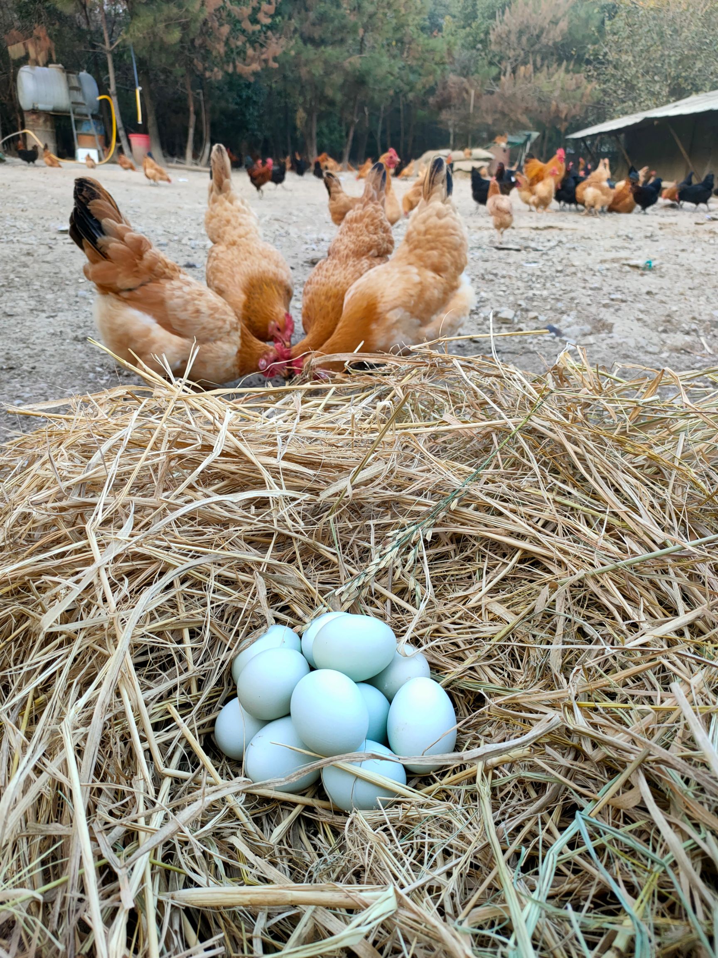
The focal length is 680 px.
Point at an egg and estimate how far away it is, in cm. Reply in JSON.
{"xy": [421, 722], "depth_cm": 37.8}
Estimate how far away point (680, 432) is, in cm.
51.3
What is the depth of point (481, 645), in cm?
41.5
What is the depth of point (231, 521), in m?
0.458
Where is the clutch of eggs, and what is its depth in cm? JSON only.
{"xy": [335, 710], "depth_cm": 36.5}
